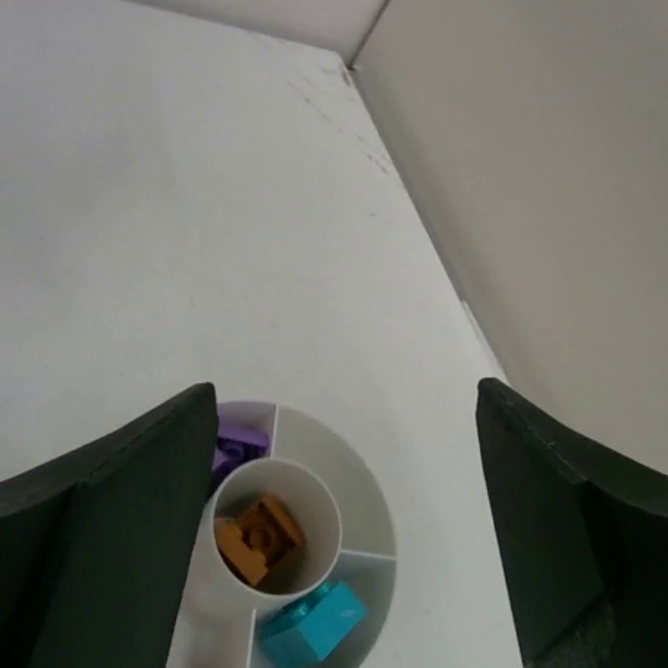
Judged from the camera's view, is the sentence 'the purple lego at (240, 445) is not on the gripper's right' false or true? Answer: True
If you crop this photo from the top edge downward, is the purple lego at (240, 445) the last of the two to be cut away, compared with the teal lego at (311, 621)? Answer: No
